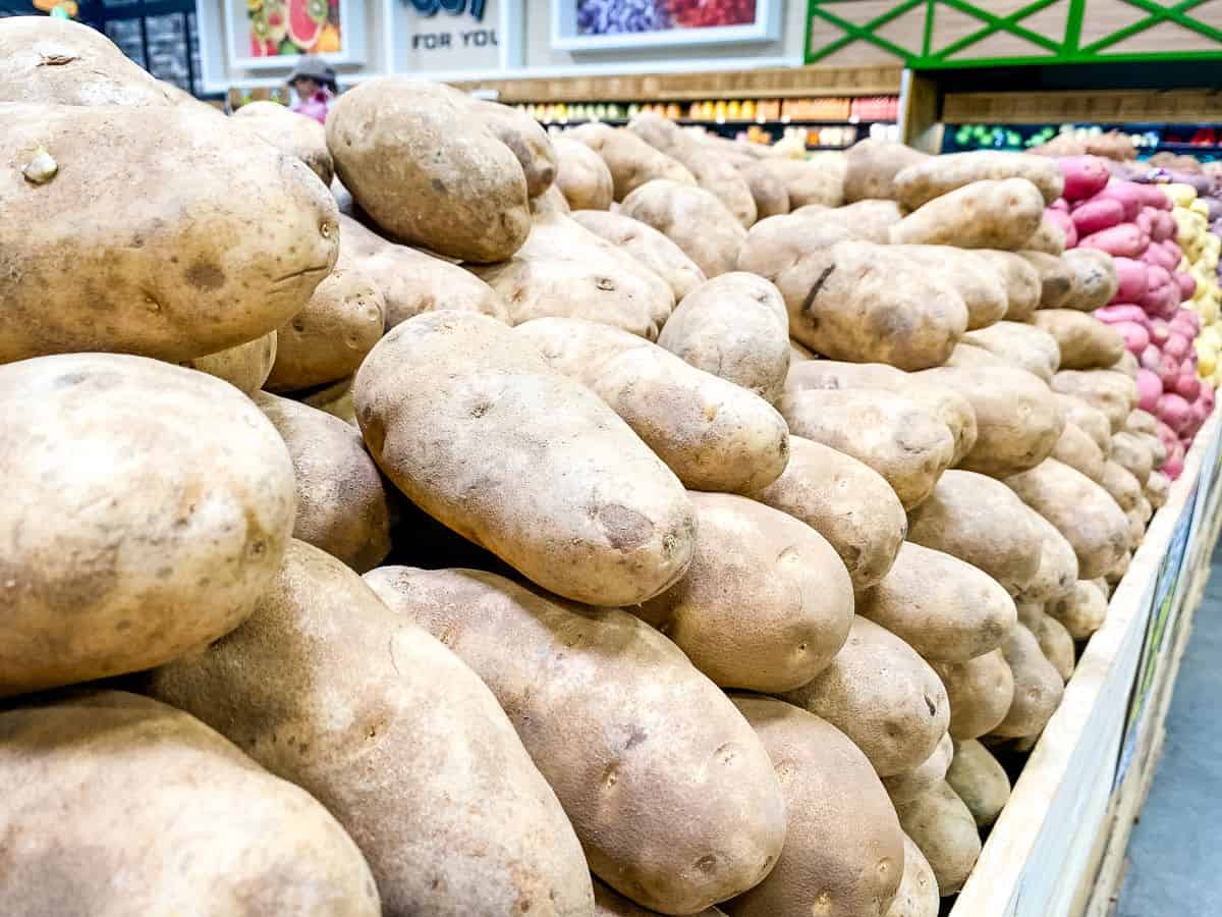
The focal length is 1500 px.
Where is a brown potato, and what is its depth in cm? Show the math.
Location: (521, 412)
Opposite edges: (373, 348), (678, 576)
Size in pixels = √((678 - 373)² + (576 - 348)²) = 381 px
Physical size ≈ 12.0 cm
Distance = focal length × physical size / size in pixels = 1500 × 12.0 / 381 = 47.2 cm
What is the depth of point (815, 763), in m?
0.493
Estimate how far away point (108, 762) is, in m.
0.347
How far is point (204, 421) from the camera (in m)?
0.363
